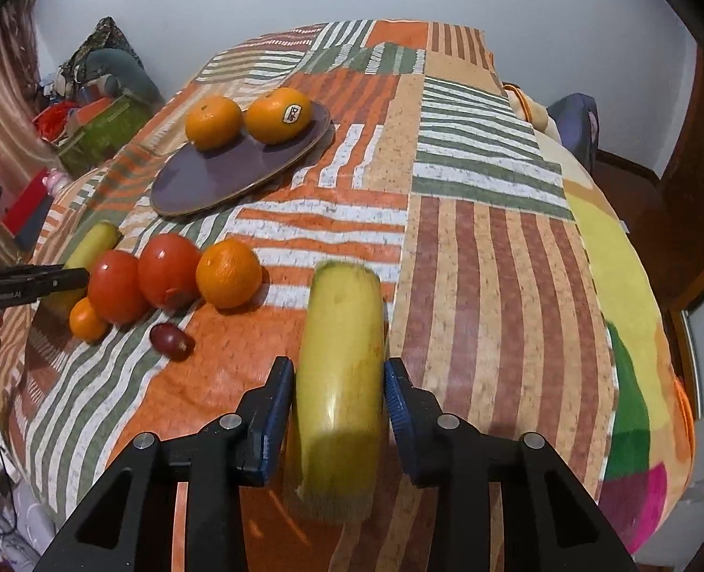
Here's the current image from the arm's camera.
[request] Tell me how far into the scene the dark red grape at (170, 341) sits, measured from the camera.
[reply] 130 millimetres
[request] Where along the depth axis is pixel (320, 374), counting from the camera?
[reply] 97 millimetres
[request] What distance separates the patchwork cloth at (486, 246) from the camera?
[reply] 163 millimetres
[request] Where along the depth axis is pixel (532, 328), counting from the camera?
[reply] 125 millimetres
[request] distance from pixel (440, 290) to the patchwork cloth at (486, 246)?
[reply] 48 millimetres
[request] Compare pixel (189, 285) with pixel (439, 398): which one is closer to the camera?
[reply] pixel (439, 398)
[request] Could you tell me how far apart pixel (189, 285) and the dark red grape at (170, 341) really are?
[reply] 35 millimetres
